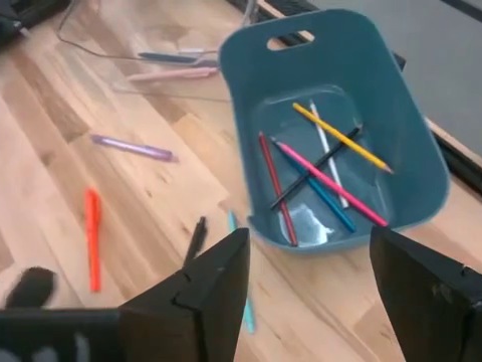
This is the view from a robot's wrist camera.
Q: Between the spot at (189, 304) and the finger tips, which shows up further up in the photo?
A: The finger tips.
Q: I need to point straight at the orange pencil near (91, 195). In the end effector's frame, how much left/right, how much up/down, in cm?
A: 26.4 left, then 11.4 down
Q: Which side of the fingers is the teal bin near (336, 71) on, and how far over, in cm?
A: 6.9 right
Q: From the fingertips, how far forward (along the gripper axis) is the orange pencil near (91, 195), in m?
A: 0.308
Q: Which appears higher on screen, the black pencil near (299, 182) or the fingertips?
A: The black pencil near (299, 182).
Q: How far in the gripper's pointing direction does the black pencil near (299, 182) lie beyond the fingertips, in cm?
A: 29.4
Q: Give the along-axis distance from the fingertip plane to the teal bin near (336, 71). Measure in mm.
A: 381
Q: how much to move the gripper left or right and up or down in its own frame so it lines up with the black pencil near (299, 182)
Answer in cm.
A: 1.6 right, then 9.0 down
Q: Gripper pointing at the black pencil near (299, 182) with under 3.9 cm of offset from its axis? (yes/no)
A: No.
